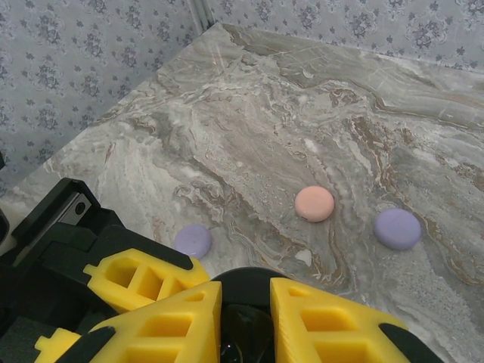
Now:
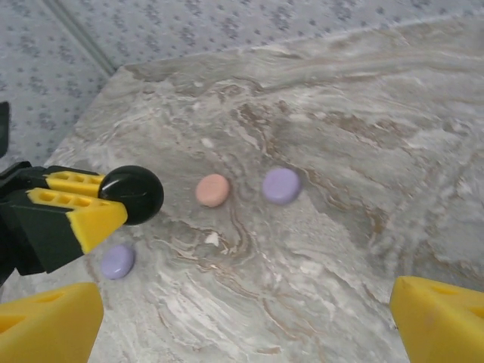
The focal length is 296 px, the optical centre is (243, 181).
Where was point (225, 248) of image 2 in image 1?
[318, 272]
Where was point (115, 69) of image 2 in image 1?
[209, 22]
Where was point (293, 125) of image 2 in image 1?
[417, 163]
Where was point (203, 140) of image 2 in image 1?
[307, 141]
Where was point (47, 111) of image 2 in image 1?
[133, 46]
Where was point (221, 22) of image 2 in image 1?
[354, 15]
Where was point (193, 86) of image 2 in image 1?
[301, 75]
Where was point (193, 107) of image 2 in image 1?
[298, 98]
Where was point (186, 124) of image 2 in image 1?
[288, 115]
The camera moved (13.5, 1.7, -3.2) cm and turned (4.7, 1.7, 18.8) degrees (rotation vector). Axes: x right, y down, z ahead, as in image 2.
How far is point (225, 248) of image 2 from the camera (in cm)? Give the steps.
Same point in image 1: (318, 272)
Lens distortion: small
Without the rotation = (318, 272) rotated by (-4.7, -1.7, -18.8) degrees = (340, 269)
Disparity in x = 340 - 225 = 115 px
Pixels from centre = 340 - 243 = 97 px
Depth = (focal length · move right - pixels from centre · move ahead) / disparity = (296 · 13.5 - 97 · (-3.2)) / 115 = (3996 - (-310.4)) / 115 = 4306.4 / 115 = 37.4 cm
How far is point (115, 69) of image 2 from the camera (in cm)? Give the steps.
Same point in image 1: (209, 22)
Lens distortion: small
Without the rotation = (209, 22) rotated by (-4.7, -1.7, -18.8) degrees = (158, 71)
Disparity in x = 158 - 115 = 43 px
Pixels from centre = 158 - 243 = -85 px
Depth = (focal length · move right - pixels from centre · move ahead) / disparity = (296 · 13.5 - (-85) · (-3.2)) / 43 = (3996 - 272) / 43 = 3724 / 43 = 86.6 cm
